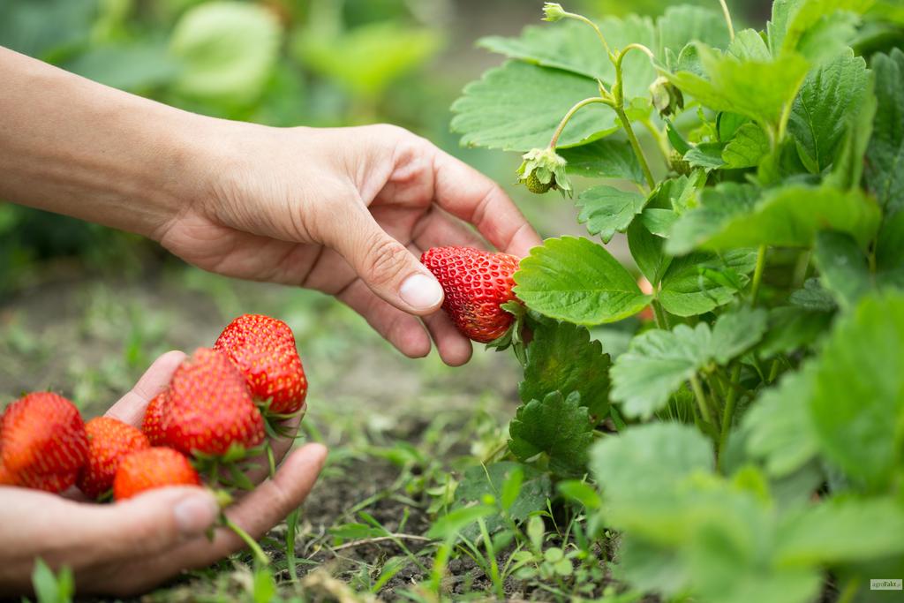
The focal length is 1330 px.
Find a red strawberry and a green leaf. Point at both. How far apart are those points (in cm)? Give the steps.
Red strawberry: pixel (211, 407), depth ≈ 52.4 cm
Green leaf: pixel (777, 221), depth ≈ 47.5 cm
Difference across the image ≈ 22.3 cm
Depth difference = 52.4 - 47.5 = 4.9 cm
Total distance = sqrt(difference across the image^2 + depth difference^2) = sqrt(22.3^2 + 4.9^2) = 22.8 cm
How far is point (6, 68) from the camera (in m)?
0.640
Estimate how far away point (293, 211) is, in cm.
62.8
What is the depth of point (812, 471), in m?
0.474
